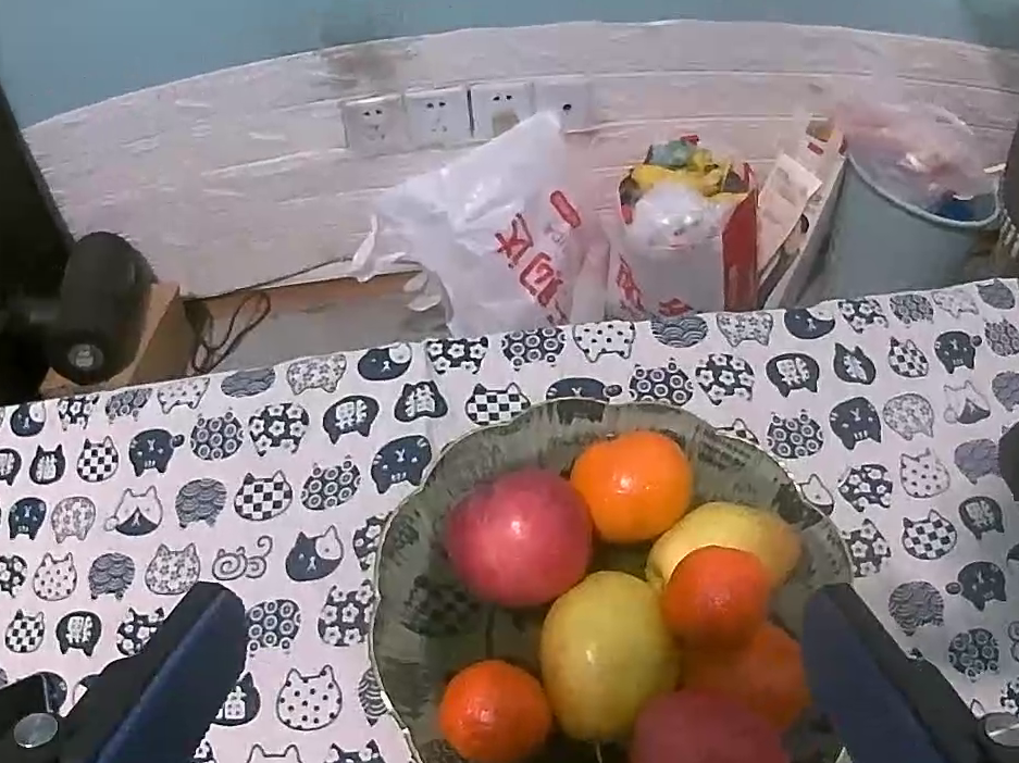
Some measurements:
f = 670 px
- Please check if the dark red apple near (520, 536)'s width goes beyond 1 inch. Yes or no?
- yes
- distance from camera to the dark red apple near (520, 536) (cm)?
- around 28.7 centimeters
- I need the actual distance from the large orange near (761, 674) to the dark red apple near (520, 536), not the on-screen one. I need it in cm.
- around 12.7 centimeters
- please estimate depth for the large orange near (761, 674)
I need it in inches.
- around 10.5 inches
